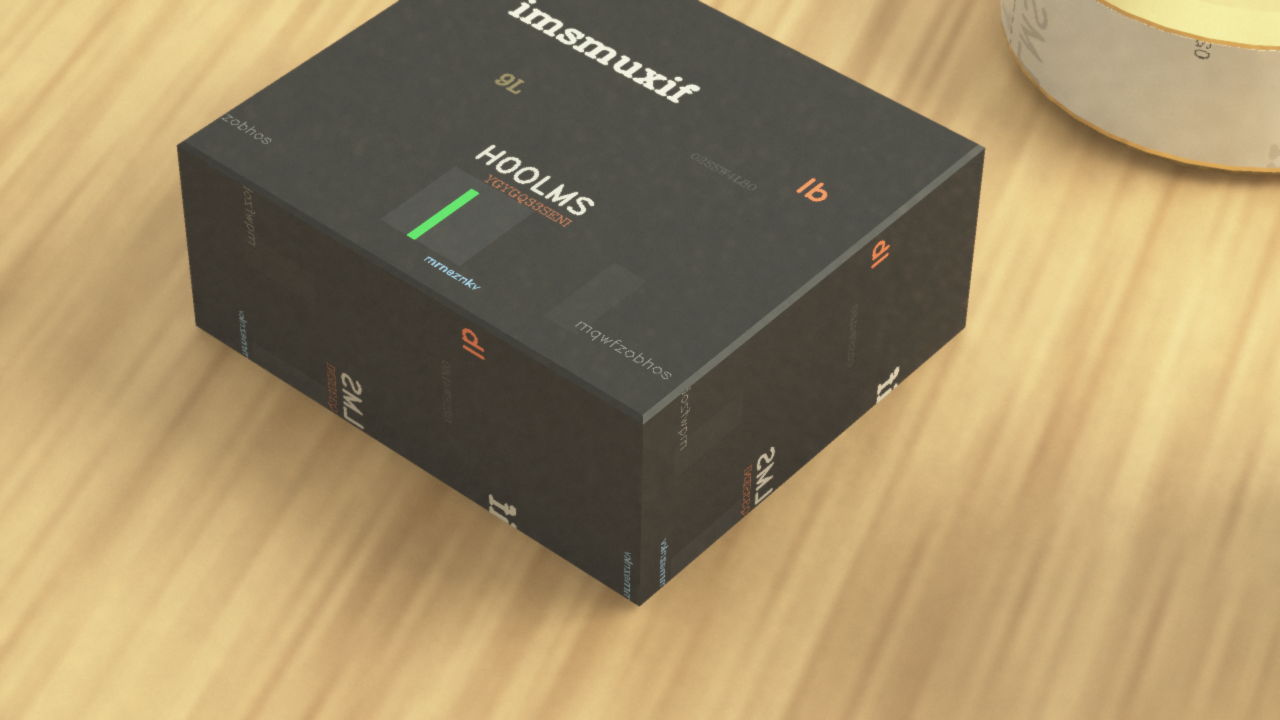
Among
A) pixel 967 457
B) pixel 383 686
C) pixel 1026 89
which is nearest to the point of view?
pixel 383 686

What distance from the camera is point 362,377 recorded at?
1.660 feet

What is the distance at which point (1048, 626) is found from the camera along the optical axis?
1.599ft

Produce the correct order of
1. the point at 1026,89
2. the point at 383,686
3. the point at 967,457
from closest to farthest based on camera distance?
1. the point at 383,686
2. the point at 967,457
3. the point at 1026,89

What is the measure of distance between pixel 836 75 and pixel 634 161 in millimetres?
39

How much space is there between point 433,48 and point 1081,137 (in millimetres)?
122

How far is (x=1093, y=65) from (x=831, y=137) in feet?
0.237

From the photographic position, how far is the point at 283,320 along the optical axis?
0.513 m

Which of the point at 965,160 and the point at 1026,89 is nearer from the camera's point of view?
the point at 965,160

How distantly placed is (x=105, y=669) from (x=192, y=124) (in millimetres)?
128

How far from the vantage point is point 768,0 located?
60.1cm

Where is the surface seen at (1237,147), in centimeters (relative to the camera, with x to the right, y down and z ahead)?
(10.2, -3.6, 55.7)

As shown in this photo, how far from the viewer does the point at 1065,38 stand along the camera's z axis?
56.3 cm

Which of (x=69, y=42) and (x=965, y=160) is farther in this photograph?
(x=69, y=42)

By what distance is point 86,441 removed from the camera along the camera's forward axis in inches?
20.21

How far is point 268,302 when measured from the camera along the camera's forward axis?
1.683ft

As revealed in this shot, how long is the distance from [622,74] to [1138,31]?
9.2cm

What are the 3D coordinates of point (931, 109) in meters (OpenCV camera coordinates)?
(0.052, -0.044, 0.578)

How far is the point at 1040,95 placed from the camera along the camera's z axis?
58.2 cm

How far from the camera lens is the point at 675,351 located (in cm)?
47.2

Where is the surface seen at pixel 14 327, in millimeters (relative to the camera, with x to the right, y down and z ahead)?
(-102, -5, 533)

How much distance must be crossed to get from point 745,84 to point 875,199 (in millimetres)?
34
